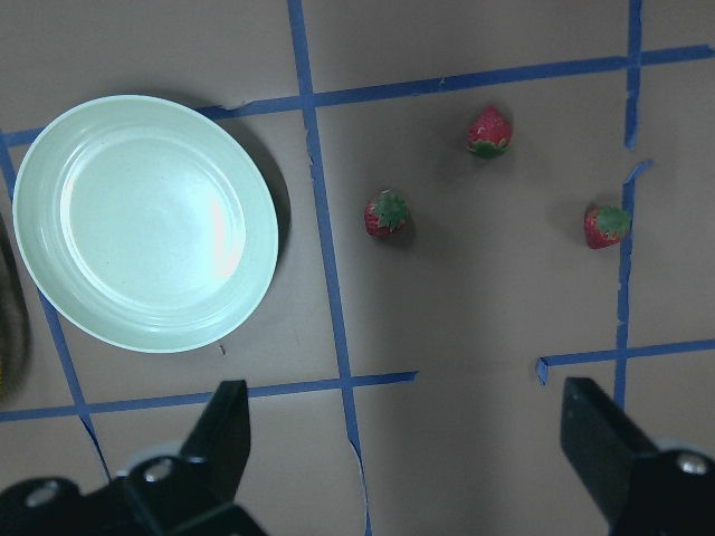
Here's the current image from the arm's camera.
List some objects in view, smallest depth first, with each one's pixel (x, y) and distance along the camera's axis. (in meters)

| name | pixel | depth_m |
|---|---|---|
| red strawberry | [491, 134] | 0.362 |
| red strawberry | [387, 212] | 0.377 |
| red strawberry | [604, 227] | 0.385 |
| light green plate | [141, 220] | 0.404 |

